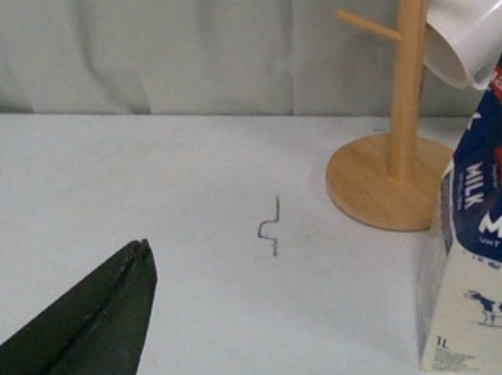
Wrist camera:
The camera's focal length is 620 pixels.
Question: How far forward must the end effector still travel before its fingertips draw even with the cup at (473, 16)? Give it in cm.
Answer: ~35.0cm

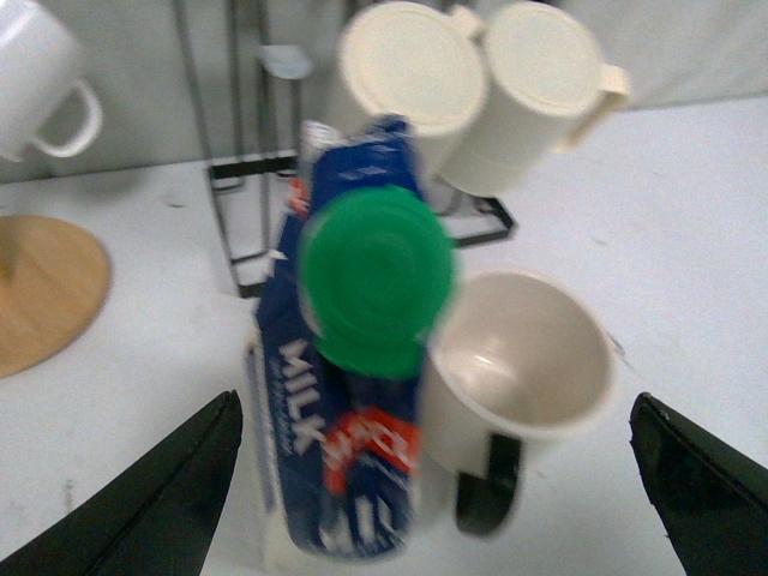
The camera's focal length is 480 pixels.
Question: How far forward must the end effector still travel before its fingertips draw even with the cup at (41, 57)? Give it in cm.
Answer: ~16.2cm

